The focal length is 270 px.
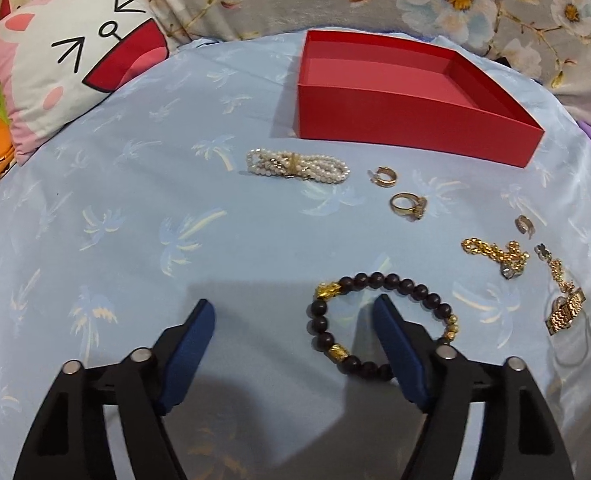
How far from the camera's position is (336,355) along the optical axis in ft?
0.348

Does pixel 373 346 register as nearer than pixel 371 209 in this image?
Yes

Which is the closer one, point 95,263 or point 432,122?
point 95,263

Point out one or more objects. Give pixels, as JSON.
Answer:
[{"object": "dark bead bracelet", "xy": [376, 280]}]

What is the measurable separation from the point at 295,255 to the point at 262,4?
1.690 feet

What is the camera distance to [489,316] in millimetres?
113

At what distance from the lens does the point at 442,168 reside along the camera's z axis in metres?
0.185

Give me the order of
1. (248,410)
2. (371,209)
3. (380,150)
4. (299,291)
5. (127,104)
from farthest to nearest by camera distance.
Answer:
1. (127,104)
2. (380,150)
3. (371,209)
4. (299,291)
5. (248,410)

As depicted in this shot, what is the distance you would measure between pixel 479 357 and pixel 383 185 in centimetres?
12.4

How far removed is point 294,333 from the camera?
11.7 centimetres

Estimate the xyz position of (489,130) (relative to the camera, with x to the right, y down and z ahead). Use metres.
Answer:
(0.168, -0.092, 0.169)

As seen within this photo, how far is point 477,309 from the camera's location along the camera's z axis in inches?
4.60

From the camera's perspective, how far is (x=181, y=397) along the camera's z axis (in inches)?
2.74

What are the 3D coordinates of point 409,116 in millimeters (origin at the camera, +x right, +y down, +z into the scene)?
(89, -95, 176)

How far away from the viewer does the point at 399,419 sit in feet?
0.296

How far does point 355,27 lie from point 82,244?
1.854 ft

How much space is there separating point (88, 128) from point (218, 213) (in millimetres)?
291

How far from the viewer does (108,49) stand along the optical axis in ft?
0.872
